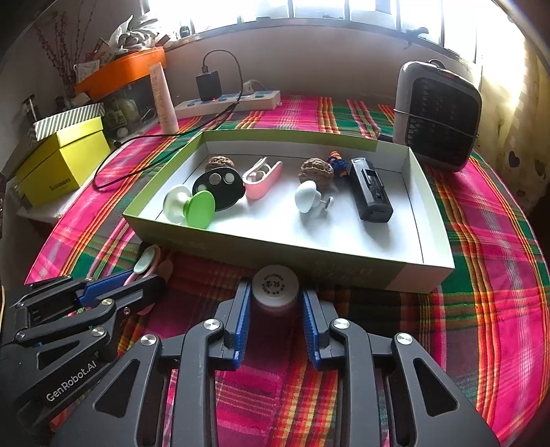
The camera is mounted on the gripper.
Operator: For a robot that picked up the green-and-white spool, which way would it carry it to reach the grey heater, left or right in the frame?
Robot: right
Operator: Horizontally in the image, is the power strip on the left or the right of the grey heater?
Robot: left
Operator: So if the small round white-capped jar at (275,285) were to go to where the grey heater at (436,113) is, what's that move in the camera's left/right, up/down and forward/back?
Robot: 185 millimeters right, 163 millimeters up, 46 millimeters forward
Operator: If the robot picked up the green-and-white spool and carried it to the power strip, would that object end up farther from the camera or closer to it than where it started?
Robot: farther
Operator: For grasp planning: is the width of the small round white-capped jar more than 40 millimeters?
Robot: no
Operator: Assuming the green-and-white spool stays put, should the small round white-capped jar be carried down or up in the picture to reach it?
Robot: up
